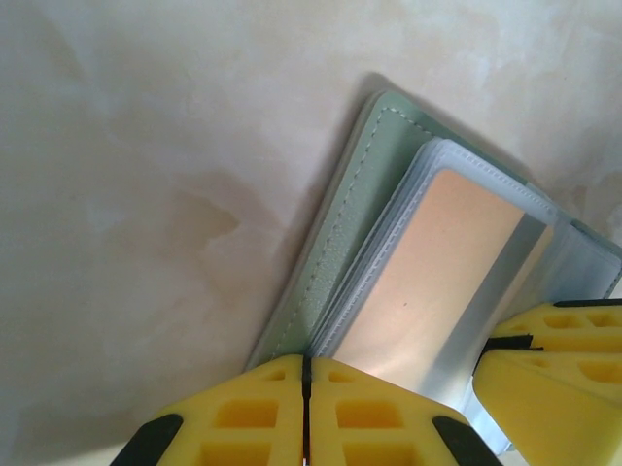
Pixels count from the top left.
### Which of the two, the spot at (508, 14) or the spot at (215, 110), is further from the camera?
the spot at (508, 14)

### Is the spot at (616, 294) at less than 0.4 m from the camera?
yes

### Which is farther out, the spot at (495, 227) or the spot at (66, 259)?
the spot at (495, 227)

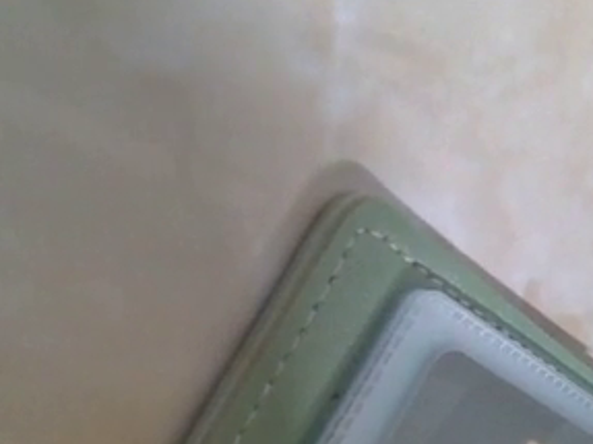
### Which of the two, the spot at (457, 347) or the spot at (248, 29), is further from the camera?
the spot at (457, 347)

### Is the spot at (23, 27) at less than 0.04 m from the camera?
no

